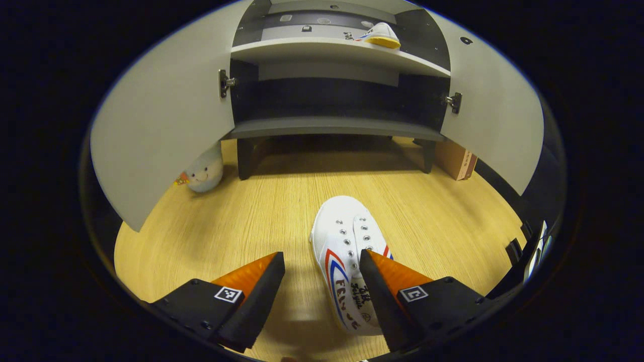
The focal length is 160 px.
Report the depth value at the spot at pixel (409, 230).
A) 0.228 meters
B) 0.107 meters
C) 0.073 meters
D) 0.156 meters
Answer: A
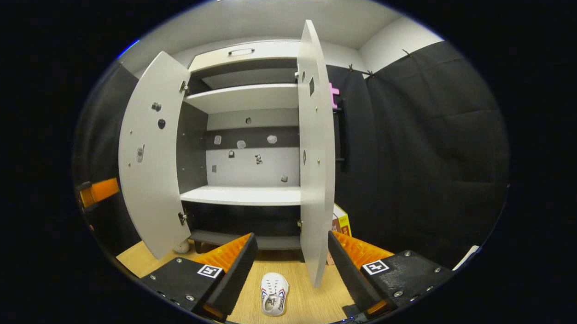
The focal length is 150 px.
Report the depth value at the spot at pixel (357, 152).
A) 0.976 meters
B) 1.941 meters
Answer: A
